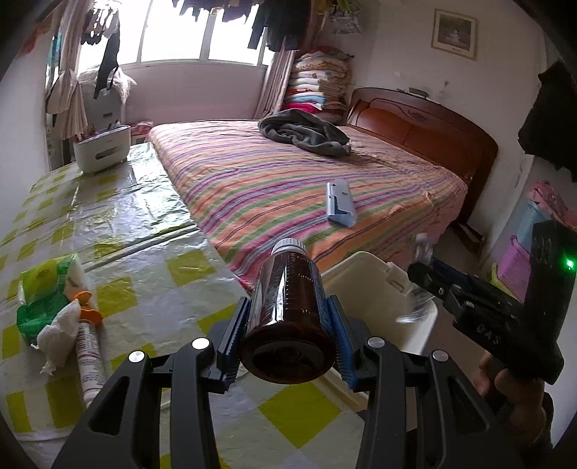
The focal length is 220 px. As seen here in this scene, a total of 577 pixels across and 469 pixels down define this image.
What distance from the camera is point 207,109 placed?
2140mm

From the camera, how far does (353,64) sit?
76.84 inches

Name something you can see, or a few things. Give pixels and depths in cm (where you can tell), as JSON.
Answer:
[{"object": "tube", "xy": [88, 357]}, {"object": "desk", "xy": [152, 281], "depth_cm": 24.0}, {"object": "brown bottle", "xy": [289, 307], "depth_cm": 8.9}]

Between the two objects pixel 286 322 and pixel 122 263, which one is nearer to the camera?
pixel 286 322

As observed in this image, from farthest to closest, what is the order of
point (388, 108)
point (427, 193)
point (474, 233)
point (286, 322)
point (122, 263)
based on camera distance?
1. point (388, 108)
2. point (474, 233)
3. point (427, 193)
4. point (122, 263)
5. point (286, 322)

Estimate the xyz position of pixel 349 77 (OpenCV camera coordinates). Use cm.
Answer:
(75.2, -205.7, 207.0)

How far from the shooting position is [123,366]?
5.6cm

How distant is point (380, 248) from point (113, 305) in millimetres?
501

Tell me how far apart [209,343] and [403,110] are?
2.460 m

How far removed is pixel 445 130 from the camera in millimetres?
1445

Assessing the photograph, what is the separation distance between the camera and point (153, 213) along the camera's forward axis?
1.165 feet

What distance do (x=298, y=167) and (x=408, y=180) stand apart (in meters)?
0.549

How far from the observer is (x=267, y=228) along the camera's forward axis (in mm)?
364

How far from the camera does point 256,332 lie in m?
0.080

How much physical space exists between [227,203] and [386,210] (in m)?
0.376

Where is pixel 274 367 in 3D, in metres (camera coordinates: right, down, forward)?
(-0.006, 0.054, 0.087)

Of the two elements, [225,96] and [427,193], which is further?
[225,96]

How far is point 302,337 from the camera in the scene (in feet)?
0.261
